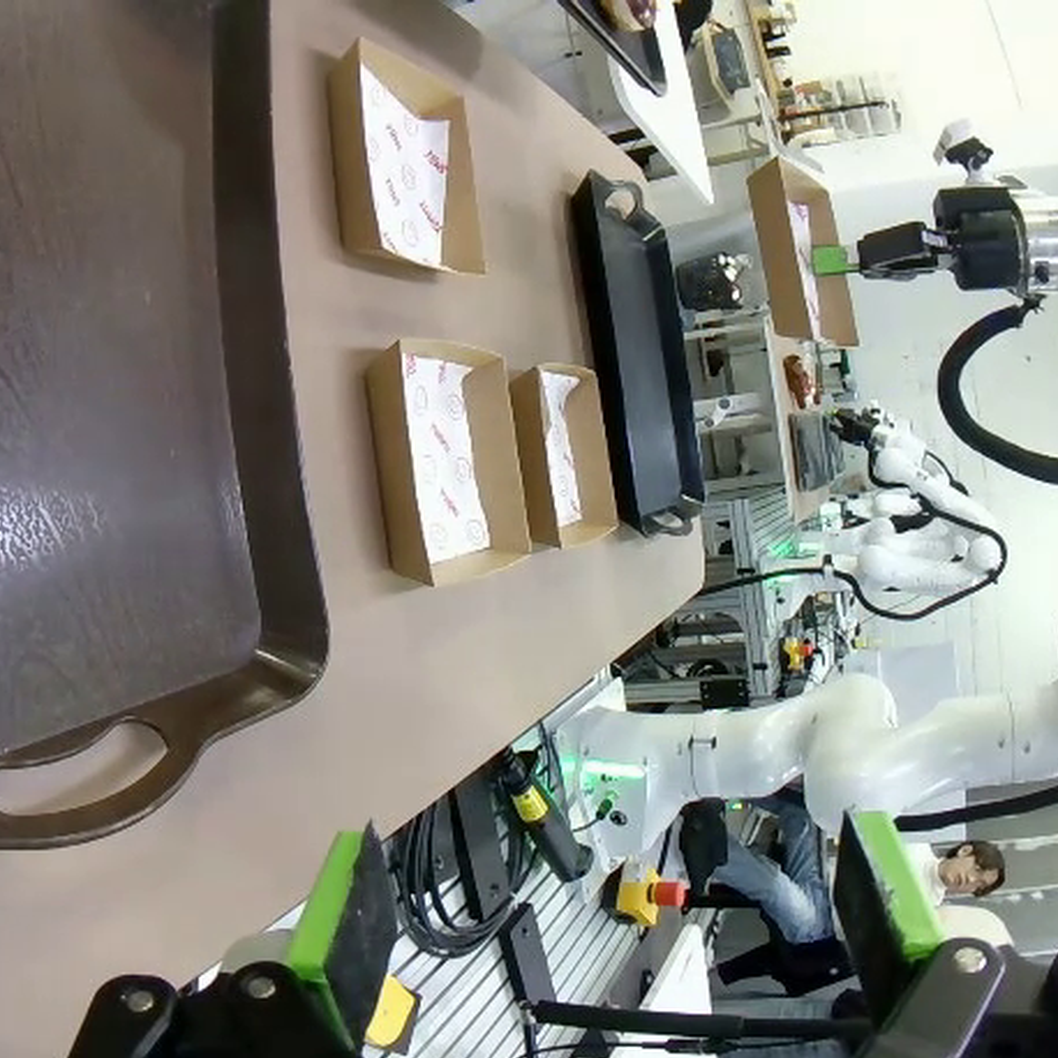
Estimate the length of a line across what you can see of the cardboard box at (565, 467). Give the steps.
Physical span ≈ 15.6 cm
Endpoints: (550, 362), (576, 543)
Apparent span = sqrt((576 - 550)^2 + (543 - 362)^2) = 183 px
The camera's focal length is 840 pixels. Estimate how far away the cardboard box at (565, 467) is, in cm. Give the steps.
Depth = focal length * physical span / apparent span = 840 * 15.6 / 183 = 71.6 cm
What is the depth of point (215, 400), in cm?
34.9
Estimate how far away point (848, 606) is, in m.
3.09
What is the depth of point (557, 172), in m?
0.78
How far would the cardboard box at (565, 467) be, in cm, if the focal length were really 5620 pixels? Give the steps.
Depth = focal length * physical span / apparent span = 5620 * 15.6 / 183 = 479.1 cm
